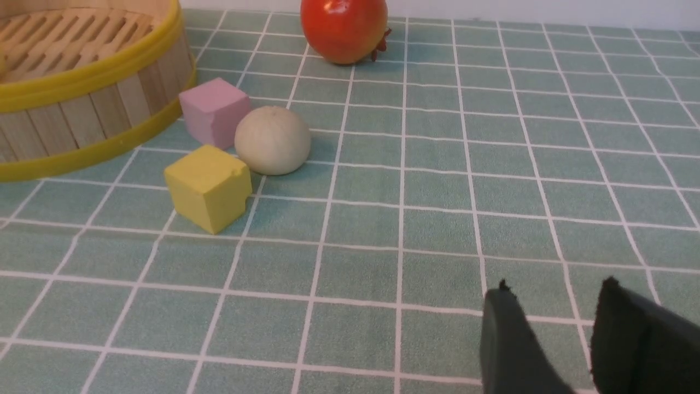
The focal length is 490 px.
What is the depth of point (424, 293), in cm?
28.1
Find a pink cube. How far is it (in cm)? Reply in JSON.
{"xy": [215, 103], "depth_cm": 35.2}
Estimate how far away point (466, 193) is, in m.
0.343
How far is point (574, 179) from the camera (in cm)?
35.7
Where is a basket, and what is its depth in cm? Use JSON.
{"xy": [95, 75], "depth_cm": 32.4}
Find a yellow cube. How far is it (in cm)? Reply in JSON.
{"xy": [208, 177], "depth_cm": 29.4}
